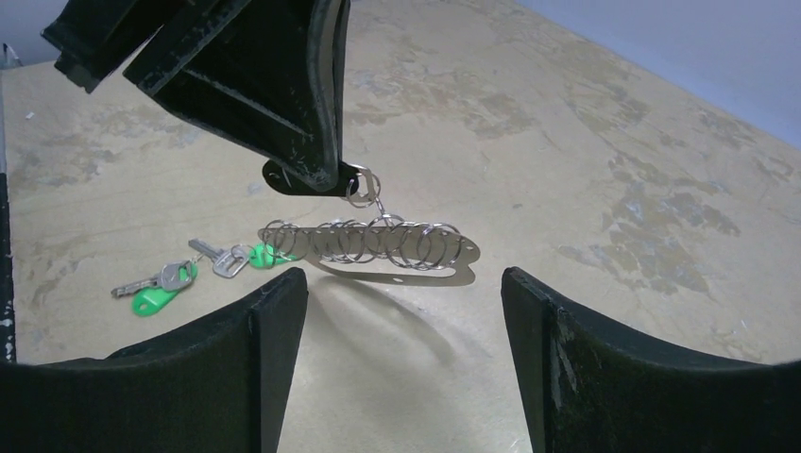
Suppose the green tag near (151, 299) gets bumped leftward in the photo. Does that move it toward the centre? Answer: no
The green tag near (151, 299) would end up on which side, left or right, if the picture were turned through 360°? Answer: left
